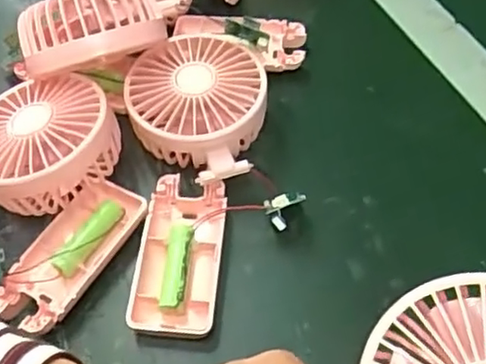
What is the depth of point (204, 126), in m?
0.342
